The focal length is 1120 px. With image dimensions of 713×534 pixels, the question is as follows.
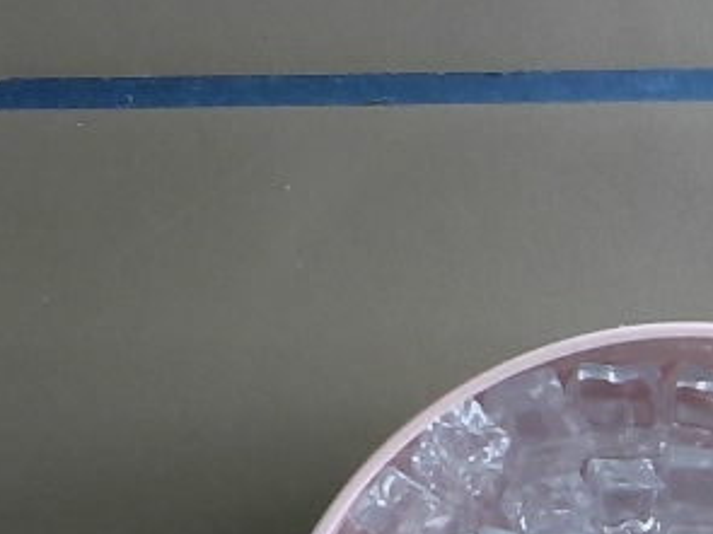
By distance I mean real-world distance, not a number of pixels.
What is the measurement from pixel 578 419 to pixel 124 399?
14.4 cm

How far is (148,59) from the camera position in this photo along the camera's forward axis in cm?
35.1

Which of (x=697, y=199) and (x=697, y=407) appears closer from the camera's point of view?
(x=697, y=407)

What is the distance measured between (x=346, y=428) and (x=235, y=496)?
4.2 cm

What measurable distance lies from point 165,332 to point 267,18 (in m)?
0.105

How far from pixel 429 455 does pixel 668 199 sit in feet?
0.395

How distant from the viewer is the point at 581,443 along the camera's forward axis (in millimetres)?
310

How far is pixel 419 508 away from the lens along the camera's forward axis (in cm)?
30.5

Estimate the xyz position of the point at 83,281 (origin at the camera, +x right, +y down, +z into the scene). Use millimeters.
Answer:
(-87, 5, 356)

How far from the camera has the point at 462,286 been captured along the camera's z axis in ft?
1.171

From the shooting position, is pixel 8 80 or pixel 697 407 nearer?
pixel 697 407

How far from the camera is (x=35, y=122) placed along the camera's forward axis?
35.2 centimetres

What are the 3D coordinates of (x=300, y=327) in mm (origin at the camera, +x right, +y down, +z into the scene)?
(-18, 19, 357)

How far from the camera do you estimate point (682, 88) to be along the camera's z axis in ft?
1.160

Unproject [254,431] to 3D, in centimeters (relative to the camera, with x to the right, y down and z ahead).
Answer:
(-3.3, 5.3, 35.9)

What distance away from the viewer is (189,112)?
1.157ft

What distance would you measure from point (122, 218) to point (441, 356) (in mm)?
111

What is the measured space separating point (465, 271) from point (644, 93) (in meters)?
0.080

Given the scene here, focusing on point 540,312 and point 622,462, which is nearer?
point 622,462

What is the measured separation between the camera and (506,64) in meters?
0.353

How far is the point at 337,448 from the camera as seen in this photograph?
0.360 m
